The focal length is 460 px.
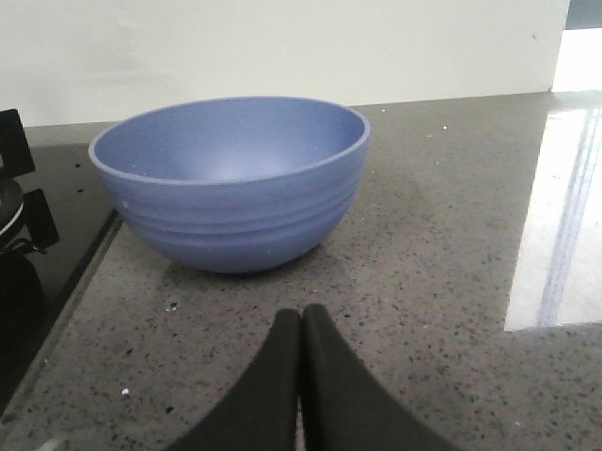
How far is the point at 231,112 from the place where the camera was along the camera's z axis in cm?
32.7

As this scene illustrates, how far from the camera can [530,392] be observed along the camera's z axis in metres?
0.18

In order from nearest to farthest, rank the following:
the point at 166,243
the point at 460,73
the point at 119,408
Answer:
the point at 119,408 < the point at 166,243 < the point at 460,73

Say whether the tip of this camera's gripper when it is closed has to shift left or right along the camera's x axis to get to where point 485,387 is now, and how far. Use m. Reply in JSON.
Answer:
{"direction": "right", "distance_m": 0.072}

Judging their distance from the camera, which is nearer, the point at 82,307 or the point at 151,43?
the point at 82,307

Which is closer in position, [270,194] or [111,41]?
[270,194]

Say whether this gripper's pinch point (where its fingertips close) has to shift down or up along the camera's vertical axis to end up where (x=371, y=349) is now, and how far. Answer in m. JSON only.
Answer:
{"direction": "down", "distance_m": 0.028}

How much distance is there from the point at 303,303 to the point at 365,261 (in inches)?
2.00

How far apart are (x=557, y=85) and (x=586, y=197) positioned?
1.265 feet

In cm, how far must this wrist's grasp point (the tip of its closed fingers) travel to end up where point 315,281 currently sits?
13.4

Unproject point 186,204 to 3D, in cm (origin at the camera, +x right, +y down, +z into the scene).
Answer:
(-5.0, -0.5, 19.7)

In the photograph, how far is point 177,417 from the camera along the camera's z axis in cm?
17.8

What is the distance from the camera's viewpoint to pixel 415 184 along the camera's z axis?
1.163ft

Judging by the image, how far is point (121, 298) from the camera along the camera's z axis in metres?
0.25

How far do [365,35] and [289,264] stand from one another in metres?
0.39

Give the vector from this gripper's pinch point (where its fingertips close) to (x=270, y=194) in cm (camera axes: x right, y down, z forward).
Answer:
(-1.6, -4.1, 8.3)

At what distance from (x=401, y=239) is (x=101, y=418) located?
0.19 m

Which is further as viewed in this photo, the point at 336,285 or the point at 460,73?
the point at 460,73

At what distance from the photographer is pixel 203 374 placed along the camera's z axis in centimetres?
19.7

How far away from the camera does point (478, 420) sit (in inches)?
6.79

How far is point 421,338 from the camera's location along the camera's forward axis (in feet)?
0.69

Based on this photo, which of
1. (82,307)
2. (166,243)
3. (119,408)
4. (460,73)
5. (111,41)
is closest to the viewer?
(119,408)

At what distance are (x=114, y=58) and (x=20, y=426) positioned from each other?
0.46m

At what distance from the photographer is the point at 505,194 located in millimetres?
335

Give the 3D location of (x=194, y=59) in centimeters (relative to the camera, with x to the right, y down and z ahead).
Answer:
(-13.0, -18.4, 54.6)

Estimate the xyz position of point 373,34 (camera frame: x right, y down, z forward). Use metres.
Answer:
(0.084, -0.221, 0.563)

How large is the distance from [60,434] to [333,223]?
14.7 cm
